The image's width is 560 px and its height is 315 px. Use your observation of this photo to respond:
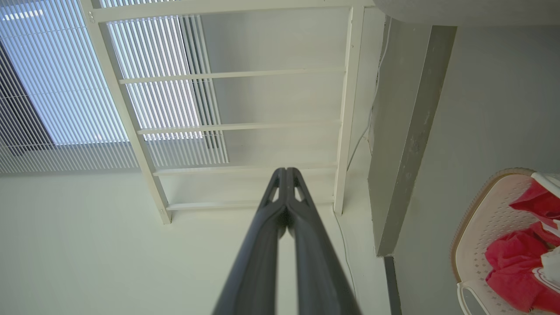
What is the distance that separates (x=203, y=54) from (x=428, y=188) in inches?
36.29

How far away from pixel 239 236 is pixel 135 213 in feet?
1.778

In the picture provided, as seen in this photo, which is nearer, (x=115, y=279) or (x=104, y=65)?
(x=104, y=65)

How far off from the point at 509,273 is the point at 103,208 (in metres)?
1.492

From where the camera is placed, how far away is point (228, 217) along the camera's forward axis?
1.039m

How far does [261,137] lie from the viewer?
1095mm

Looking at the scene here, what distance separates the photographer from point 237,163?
115.6cm

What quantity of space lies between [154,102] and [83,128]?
0.546 m

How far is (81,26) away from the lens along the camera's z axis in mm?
839

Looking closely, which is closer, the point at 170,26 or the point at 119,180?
the point at 170,26

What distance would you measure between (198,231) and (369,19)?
118.0 centimetres

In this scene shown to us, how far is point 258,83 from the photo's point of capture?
0.986m

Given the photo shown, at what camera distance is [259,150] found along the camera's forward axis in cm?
112.3

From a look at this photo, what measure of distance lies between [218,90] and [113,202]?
0.793m

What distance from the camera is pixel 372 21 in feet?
2.698

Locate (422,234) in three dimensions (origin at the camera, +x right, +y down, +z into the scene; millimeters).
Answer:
(512, 276, 748)

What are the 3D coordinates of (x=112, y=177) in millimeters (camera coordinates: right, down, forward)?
(-898, 111, 1127)

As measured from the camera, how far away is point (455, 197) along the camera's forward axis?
1.937 feet

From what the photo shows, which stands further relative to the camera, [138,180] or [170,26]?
[138,180]

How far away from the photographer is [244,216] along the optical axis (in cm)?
103.9

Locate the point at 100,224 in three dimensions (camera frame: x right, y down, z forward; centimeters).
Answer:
(-89.8, 33.9, 104.4)
